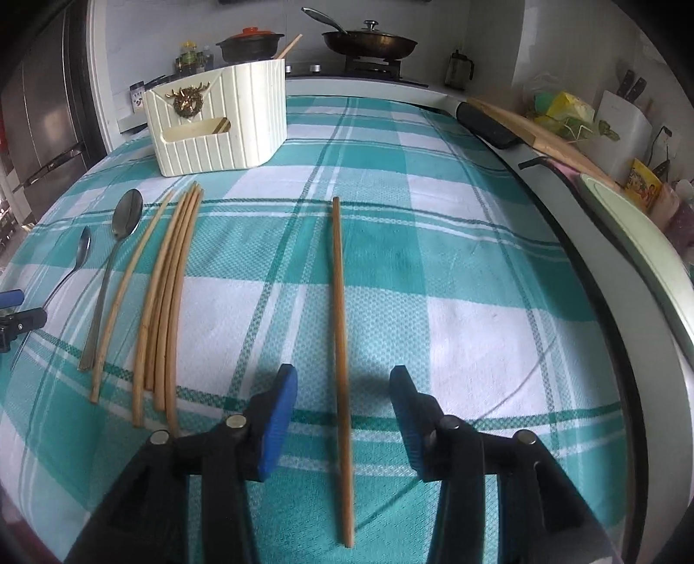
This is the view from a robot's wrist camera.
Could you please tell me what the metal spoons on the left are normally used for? Eating, stirring or serving food.
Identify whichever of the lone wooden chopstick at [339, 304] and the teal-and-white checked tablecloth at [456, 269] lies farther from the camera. teal-and-white checked tablecloth
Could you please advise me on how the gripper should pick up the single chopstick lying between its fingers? Please close the fingers gently around the middle of the stick so that it stays balanced and doesn't snap.
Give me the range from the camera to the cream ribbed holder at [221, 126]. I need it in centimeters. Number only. 21.8
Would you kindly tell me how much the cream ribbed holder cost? I'm sorry, but I can't tell its price from the photo.
